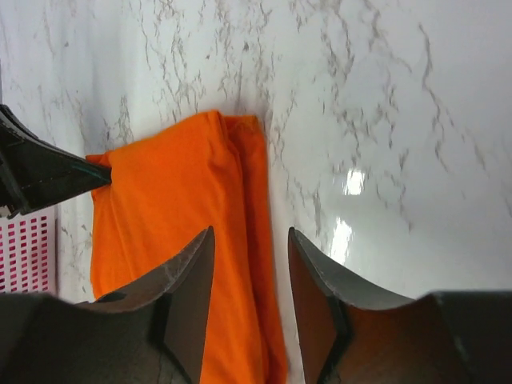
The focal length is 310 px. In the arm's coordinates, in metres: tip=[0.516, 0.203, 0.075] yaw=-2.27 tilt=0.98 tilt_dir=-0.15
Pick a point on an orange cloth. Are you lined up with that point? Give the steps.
Orange cloth: pixel (187, 179)
Going straight down, the gripper lands at: (307, 220)
Offset right in the picture ≈ -0.089 m
Offset up in the picture ≈ 0.025 m
Picture right, in the arm's axes = (cos(yaw), sin(yaw)) = (cos(-2.27), sin(-2.27)) = (-0.644, -0.765)
Picture up, in the arm's axes = (-sin(yaw), cos(yaw)) = (0.765, -0.644)
Move = offset right × picture right + offset up × picture up = -0.089 × (-0.644, -0.765) + 0.025 × (0.765, -0.644) = (0.076, 0.052) m
Goal = tip + move = (0.516, 0.203) + (0.076, 0.052) = (0.592, 0.255) m
Distance to move = √(0.076² + 0.052²) = 0.092 m
Lined up (within 0.02 m)? 0.092 ≥ 0.02, so no
